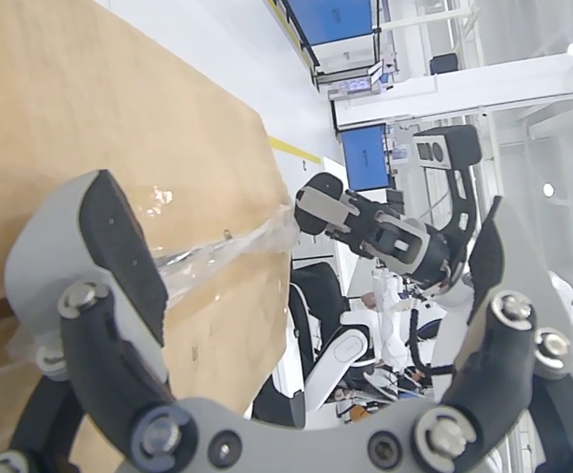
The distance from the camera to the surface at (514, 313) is 8.0 centimeters.
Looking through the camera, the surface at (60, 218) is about 9.0 centimeters away.
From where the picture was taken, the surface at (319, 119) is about 528.0 centimeters away.
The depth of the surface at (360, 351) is 195.4 centimeters.
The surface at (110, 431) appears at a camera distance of 6.9 centimeters.
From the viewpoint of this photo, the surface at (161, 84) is 19.9 centimeters away.
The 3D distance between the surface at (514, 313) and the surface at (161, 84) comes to 19.3 centimeters.
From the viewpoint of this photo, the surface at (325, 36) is 435.0 centimeters away.
